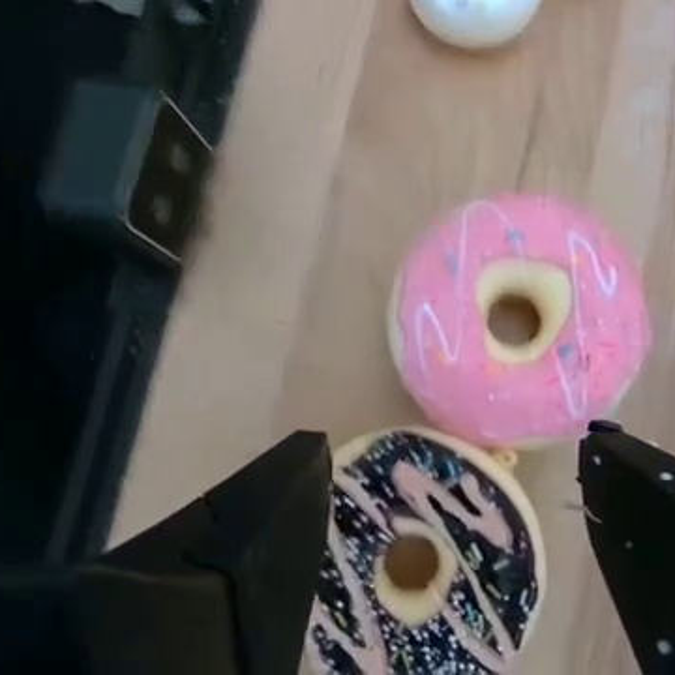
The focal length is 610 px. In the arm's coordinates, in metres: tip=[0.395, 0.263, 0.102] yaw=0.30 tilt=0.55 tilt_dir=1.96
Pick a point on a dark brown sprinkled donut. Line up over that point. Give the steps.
Dark brown sprinkled donut: at (422, 555)
Spot straight below the gripper: (445, 448)
Offset right in the image ≈ -0.006 m
Offset up in the image ≈ -0.031 m
Image right, in the arm's axes = (cos(yaw), sin(yaw)) = (cos(0.30), sin(0.30)) = (0.955, 0.296)
Image up, in the arm's axes = (-sin(yaw), cos(yaw)) = (-0.296, 0.955)
Move = offset right × image right + offset up × image up = -0.006 × (0.955, 0.296) + (-0.031) × (-0.296, 0.955) = (0.003, -0.031) m
New position = tip + move = (0.395, 0.263) + (0.003, -0.031) = (0.398, 0.232) m
Length of the move = √(0.003² + (-0.031)²) = 0.031 m
Lined up already (within 0.02 m)? 0.031 ≥ 0.02, so no
